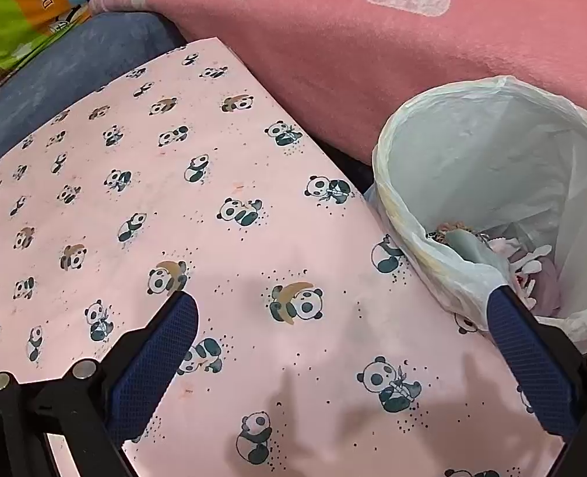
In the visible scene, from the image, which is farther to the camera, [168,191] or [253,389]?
[168,191]

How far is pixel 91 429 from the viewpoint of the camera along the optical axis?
0.185 ft

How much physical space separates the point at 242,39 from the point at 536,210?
1.597 feet

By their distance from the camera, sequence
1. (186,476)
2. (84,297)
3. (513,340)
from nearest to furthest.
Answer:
(513,340)
(186,476)
(84,297)

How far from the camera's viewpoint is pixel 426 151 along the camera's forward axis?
0.331 metres

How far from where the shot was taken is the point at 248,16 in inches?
17.52

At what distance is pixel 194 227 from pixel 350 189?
4.96 inches

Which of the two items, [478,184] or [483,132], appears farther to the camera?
[478,184]

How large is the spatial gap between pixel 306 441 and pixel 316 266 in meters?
0.114

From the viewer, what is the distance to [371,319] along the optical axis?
21.3cm

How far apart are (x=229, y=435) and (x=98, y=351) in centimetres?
12.1

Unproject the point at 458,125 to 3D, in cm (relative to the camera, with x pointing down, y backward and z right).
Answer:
(-11.1, -31.6, 16.3)

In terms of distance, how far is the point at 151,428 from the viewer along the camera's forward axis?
7.93 inches

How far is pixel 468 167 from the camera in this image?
0.356 m

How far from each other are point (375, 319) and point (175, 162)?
9.08 inches

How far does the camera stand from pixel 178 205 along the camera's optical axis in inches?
11.62

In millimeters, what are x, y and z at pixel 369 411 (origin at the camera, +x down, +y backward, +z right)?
(100, -185, 40)

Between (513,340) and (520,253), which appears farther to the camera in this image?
(520,253)

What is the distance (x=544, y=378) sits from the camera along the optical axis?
67 millimetres

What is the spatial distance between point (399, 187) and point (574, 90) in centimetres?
20.0

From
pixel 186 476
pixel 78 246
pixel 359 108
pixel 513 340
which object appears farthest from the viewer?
pixel 359 108

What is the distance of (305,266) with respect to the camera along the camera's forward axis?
24.2 cm

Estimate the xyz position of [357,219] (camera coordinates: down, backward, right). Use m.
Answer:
(-0.013, -0.251, 0.045)
